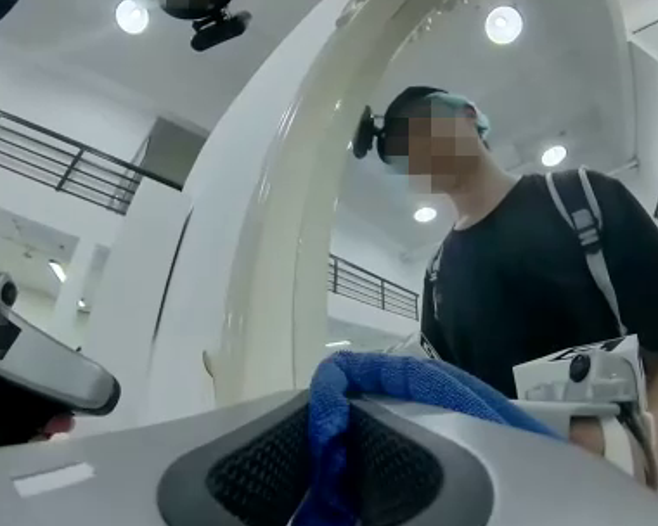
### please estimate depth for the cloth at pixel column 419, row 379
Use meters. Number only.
0.099

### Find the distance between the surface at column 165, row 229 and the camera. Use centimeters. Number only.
104.8

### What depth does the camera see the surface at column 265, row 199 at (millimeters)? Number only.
195

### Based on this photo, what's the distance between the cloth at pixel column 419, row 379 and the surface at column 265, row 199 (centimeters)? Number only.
16.1

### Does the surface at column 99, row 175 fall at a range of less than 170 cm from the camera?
no

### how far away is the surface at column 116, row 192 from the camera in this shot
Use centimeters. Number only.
296.2

